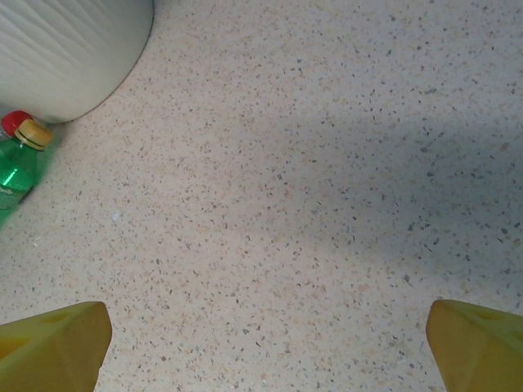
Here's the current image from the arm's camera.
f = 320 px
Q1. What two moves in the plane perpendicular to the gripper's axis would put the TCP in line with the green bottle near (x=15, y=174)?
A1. left 26.8 centimetres, then down 5.4 centimetres

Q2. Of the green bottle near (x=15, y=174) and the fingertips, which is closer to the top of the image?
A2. the green bottle near (x=15, y=174)

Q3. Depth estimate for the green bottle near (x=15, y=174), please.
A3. about 33.9 centimetres

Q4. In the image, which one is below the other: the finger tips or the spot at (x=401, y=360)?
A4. the spot at (x=401, y=360)

